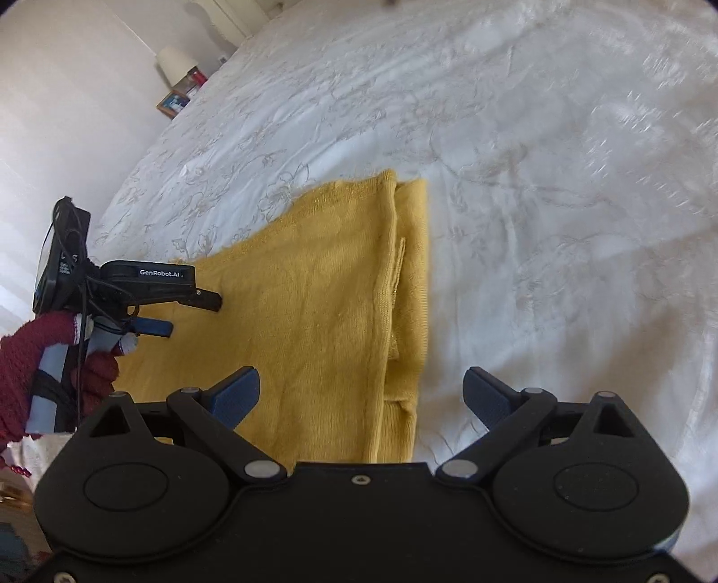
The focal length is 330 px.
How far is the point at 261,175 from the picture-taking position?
0.351 m

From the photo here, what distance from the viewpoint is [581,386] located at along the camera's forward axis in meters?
0.121

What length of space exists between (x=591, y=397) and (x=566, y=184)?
0.125 metres

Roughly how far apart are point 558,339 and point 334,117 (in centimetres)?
32.4

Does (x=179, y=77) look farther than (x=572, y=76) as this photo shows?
Yes

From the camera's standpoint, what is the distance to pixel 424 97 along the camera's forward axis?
28.0cm

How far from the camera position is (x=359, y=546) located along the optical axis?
0.039m

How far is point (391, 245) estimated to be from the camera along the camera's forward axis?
198 millimetres

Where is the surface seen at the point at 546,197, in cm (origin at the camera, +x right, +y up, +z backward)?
(10.9, 5.8, -17.2)

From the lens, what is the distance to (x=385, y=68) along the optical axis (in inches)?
14.37

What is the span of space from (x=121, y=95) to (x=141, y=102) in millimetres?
135

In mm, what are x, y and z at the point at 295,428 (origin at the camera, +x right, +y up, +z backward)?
(-39, -76, -177)

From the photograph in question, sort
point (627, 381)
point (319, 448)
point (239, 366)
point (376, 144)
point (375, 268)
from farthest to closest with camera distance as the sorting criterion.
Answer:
1. point (376, 144)
2. point (239, 366)
3. point (375, 268)
4. point (319, 448)
5. point (627, 381)

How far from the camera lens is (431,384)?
0.162 m

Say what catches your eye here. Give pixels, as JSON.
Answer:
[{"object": "dark red knitted glove", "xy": [27, 372]}]

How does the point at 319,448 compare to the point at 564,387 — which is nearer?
the point at 564,387

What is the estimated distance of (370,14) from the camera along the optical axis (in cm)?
60.7

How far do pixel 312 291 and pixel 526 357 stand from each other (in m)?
0.139
